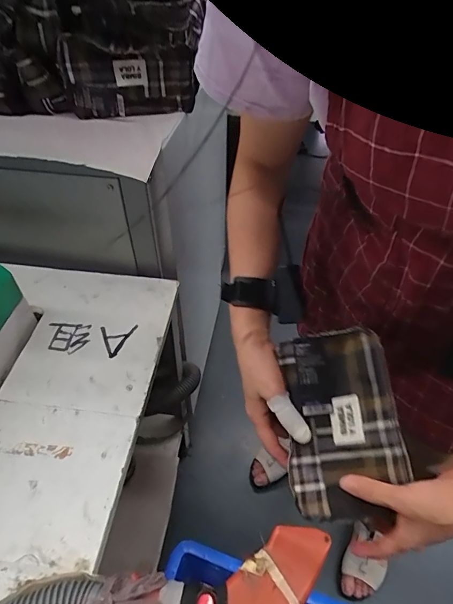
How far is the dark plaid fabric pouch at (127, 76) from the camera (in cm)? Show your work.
Opposite edges: (60, 72), (198, 85)
Physical size ≈ 21.2 cm
Size in the image = sqrt((198 - 60)^2 + (85 - 72)^2) = 139 px
Focal length ≈ 390 px
Depth = focal length * physical size / size in the image = 390 * 21.2 / 139 = 59.5 cm
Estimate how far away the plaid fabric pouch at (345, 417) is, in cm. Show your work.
Opposite edges: (350, 327), (384, 531)
Physical size ≈ 23.0 cm
Size in the image = sqrt((384 - 350)^2 + (531 - 327)^2) = 207 px
Depth = focal length * physical size / size in the image = 390 * 23.0 / 207 = 43.3 cm
